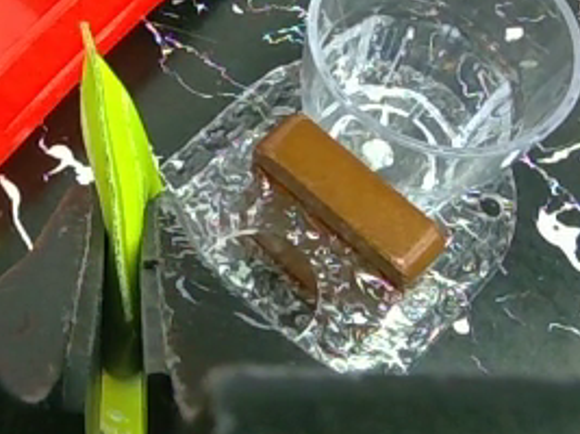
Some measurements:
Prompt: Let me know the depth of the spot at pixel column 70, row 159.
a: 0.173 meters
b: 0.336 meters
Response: b

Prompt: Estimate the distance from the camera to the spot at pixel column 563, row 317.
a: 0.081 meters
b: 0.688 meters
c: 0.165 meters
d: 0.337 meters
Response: d

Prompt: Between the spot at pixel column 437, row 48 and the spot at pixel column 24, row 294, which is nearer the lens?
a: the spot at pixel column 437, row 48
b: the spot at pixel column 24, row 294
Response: b

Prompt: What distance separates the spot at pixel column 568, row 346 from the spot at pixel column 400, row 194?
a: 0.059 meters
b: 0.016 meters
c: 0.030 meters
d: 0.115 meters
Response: d

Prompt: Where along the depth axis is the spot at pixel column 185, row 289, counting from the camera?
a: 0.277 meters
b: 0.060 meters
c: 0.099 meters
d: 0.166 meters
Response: c

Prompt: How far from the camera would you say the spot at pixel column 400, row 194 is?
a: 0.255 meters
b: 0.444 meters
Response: a

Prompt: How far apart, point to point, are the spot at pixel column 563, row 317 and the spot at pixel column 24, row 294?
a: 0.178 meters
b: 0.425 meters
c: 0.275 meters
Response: c

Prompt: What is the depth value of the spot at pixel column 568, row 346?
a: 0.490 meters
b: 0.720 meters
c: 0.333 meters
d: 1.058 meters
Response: c

